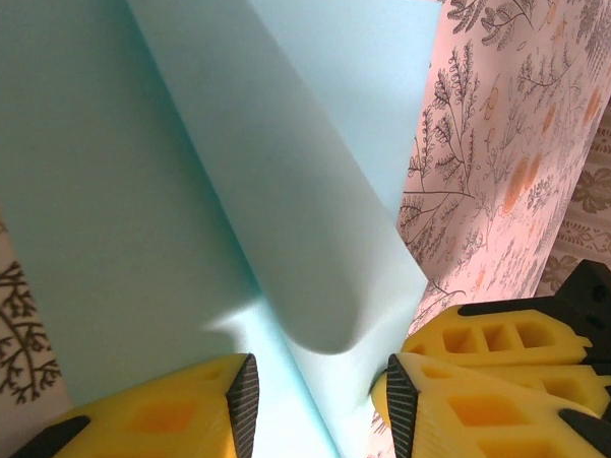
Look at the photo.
Which is the more distant of point (407, 69) and point (188, 451)? Answer in a sentence. The farther one is point (407, 69).
Taking depth into account, what's the distance between point (297, 271) and point (437, 159)? Tell me briefly. 8.8 cm or so.
From this vantage point, how far off is point (297, 271)? Answer in a sentence. The camera is 8.1 cm from point (297, 271).
